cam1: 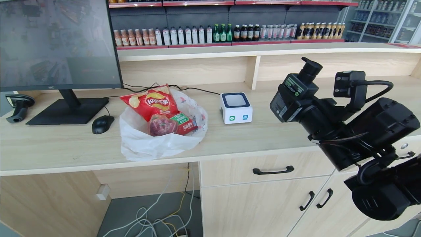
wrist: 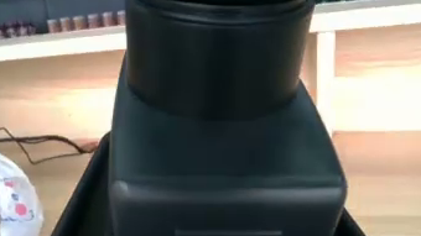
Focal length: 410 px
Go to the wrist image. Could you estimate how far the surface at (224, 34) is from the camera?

2.5 inches.

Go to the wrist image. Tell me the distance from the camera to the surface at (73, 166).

22.6 inches.

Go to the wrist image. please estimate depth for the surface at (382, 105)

23.4 inches.

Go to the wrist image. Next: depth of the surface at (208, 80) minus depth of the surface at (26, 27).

-77.6 inches.

